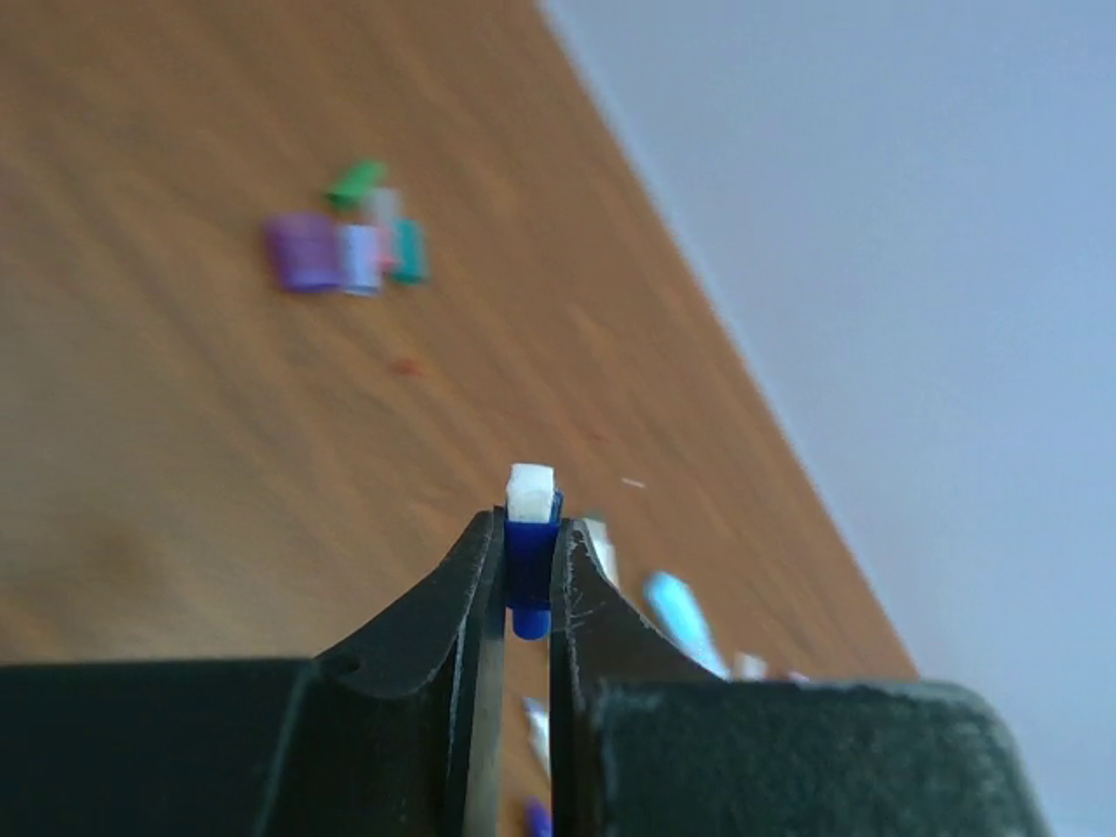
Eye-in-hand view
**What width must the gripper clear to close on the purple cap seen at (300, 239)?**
2.7 cm

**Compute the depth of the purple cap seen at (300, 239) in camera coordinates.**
28.6 cm

